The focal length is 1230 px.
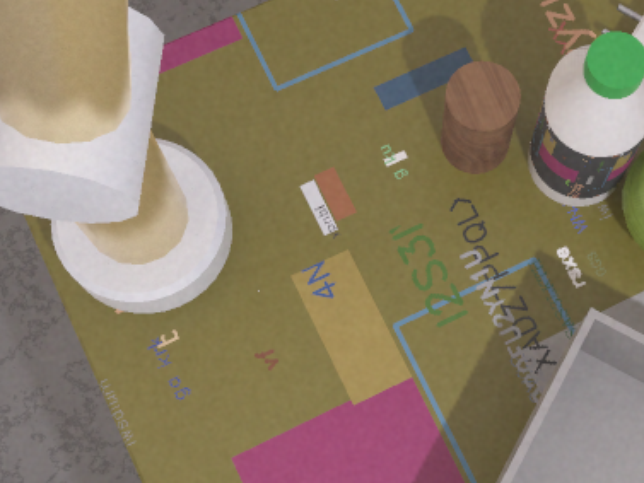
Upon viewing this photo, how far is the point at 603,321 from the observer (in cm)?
61.2

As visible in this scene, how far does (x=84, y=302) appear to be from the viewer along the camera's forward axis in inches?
27.88

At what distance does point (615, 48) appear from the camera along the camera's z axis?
584 millimetres

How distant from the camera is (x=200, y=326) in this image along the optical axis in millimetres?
700

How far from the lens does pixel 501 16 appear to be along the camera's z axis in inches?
29.32

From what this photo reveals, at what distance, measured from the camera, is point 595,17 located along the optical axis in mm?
741
